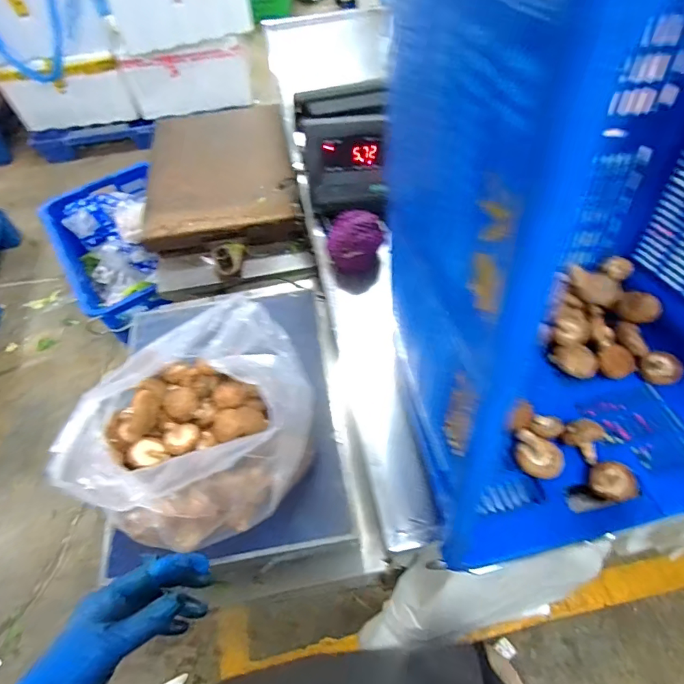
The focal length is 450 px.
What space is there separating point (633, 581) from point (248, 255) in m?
1.50

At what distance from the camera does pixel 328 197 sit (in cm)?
92.6

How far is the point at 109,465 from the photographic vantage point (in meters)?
0.70

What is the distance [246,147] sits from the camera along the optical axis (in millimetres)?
1979

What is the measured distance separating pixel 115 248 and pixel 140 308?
1.353ft

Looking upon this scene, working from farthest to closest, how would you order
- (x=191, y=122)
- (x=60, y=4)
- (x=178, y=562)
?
(x=60, y=4)
(x=191, y=122)
(x=178, y=562)

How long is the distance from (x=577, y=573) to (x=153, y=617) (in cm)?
100.6

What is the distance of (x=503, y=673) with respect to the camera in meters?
1.18

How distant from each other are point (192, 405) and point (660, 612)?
4.803 ft

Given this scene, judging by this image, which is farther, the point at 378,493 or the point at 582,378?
the point at 378,493

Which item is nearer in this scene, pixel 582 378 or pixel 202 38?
pixel 582 378

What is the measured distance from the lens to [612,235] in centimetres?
71.0

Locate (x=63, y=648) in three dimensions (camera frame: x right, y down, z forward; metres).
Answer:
(-0.193, 0.212, 0.312)

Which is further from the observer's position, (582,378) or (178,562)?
(582,378)

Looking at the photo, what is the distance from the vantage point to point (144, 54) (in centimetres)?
222.5

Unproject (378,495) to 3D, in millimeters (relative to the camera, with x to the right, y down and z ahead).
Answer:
(79, 336, 991)

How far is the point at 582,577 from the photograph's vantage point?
100.9 centimetres

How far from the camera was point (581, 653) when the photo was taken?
1268 millimetres

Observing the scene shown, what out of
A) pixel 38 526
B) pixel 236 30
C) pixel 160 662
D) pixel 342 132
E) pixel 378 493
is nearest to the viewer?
pixel 342 132

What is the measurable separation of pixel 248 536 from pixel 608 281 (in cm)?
74.1

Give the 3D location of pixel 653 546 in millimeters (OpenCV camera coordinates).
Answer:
(706, 463, 1022)

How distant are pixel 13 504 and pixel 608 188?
73.46 inches

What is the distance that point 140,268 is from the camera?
1.74 metres
